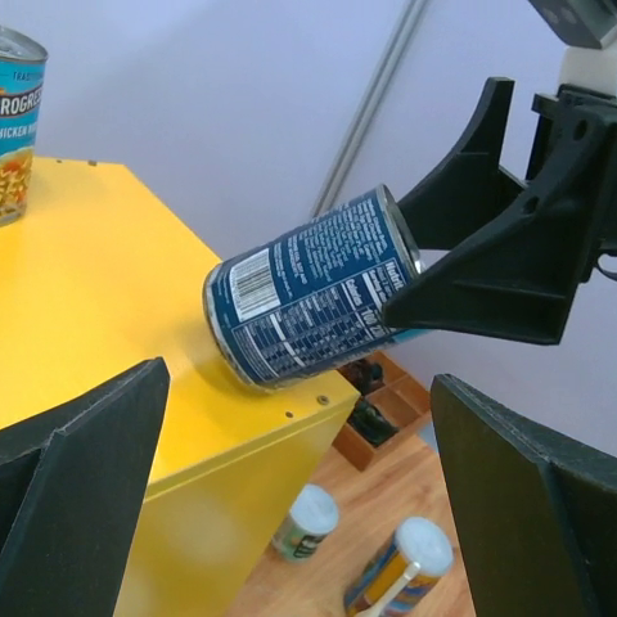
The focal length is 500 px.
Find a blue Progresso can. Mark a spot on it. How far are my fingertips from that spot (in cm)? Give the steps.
Where the fingertips would meet: at (297, 375), depth ≈ 14.9 cm
Blue Progresso can: at (293, 307), depth ≈ 25.3 cm
Ahead = object depth - fingertip depth = 25.3 - 14.9 = 10.4 cm
Right of the fingertips ≈ -0.2 cm
Down from the fingertips ≈ -2.1 cm
Distance = sqrt(ahead^2 + right^2 + down^2) = sqrt(10.4^2 + (-0.2)^2 + (-2.1)^2) = 10.6 cm
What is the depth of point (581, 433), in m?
0.831
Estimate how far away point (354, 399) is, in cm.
34.5
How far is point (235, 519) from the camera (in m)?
0.330
